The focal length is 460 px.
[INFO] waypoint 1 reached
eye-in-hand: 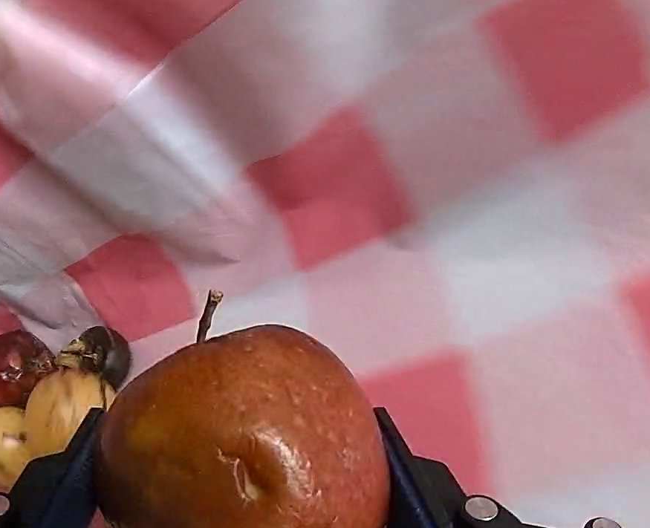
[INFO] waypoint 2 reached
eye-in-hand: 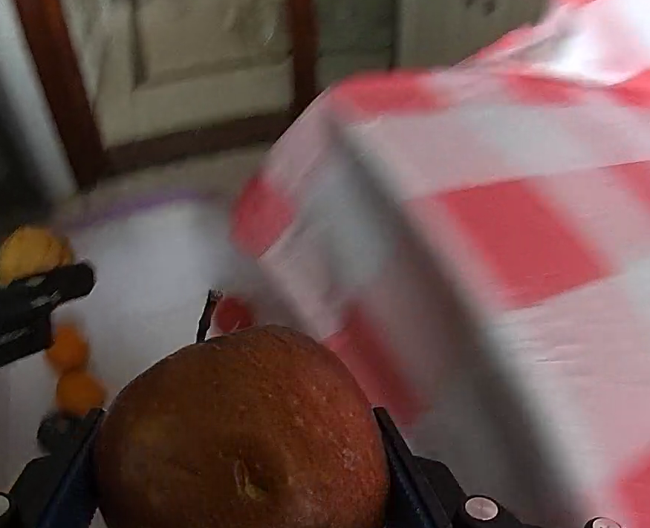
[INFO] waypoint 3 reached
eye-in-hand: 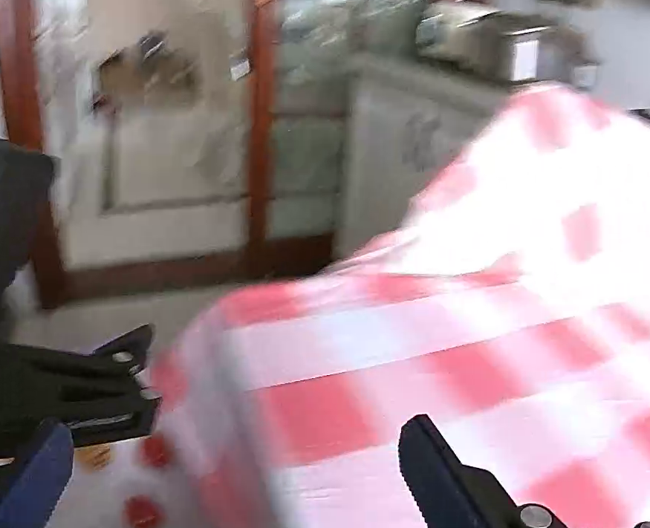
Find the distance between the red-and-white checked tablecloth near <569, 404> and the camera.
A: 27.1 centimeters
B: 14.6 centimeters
A: 27.1 centimeters
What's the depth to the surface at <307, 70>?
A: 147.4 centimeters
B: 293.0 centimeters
A: 147.4 centimeters
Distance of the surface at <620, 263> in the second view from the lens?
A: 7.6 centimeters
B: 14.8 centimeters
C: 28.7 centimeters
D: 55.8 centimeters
B: 14.8 centimeters
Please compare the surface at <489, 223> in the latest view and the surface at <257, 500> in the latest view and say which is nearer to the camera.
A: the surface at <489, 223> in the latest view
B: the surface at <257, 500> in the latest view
B: the surface at <257, 500> in the latest view
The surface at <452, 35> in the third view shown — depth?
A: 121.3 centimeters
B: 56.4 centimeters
A: 121.3 centimeters
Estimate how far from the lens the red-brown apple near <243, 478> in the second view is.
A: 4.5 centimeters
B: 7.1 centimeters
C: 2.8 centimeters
B: 7.1 centimeters
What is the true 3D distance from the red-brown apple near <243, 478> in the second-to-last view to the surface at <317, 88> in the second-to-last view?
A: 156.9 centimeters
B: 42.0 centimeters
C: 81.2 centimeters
A: 156.9 centimeters
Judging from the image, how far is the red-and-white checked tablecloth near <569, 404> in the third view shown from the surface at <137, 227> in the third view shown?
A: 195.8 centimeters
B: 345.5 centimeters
A: 195.8 centimeters
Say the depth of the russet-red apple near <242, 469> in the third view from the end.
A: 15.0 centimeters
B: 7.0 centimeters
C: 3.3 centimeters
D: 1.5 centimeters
B: 7.0 centimeters
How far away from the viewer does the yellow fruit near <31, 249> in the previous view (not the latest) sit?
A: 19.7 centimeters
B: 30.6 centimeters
A: 19.7 centimeters
